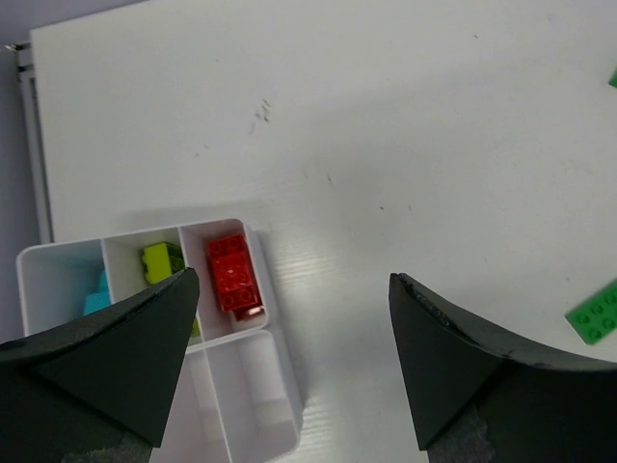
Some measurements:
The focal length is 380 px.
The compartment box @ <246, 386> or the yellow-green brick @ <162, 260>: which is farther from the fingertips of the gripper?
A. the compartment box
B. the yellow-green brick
A.
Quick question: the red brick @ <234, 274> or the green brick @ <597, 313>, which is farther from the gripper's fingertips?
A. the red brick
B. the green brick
B.
